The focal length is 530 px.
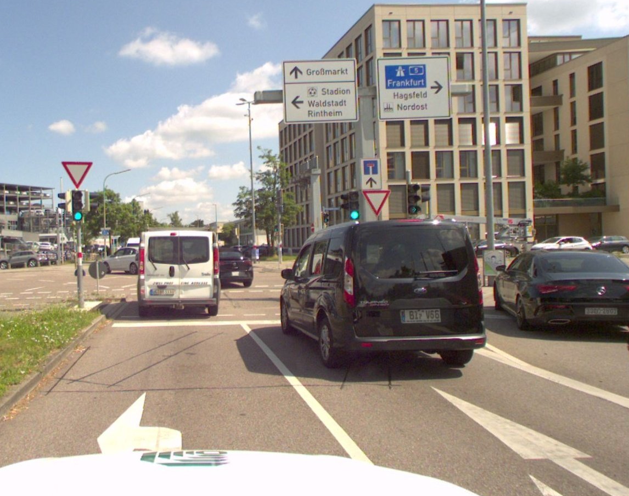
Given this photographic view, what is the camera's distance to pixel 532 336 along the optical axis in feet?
32.0

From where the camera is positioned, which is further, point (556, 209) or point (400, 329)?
point (556, 209)

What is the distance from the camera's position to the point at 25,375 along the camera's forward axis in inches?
210

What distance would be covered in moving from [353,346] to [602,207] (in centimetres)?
7141

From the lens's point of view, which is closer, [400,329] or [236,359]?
[400,329]

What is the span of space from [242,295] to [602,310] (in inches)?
404

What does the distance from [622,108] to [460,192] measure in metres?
22.2

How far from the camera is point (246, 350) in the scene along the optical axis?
25.5ft

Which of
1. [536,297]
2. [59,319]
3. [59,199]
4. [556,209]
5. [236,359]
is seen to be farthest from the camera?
[556,209]

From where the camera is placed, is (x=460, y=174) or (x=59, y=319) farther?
(x=460, y=174)

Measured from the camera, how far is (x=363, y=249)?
20.7 ft

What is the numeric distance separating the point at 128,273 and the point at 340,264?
2485cm

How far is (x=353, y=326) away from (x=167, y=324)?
540 cm

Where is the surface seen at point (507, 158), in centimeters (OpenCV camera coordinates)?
(1950, -948, 6481)

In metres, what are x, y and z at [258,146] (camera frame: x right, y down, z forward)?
(-6.47, -10.79, 57.70)

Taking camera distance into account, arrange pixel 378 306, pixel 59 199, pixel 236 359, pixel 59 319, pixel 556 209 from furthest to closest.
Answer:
pixel 556 209
pixel 59 199
pixel 59 319
pixel 236 359
pixel 378 306

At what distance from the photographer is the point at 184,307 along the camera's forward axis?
11.0m

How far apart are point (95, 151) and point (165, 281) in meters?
4.86

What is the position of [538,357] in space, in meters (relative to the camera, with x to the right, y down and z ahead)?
(2.74, 1.41, 7.92)

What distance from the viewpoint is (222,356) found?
730cm

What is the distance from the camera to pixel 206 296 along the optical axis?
11220 mm

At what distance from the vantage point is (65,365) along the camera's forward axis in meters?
6.41

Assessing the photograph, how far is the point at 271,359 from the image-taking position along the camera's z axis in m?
7.24
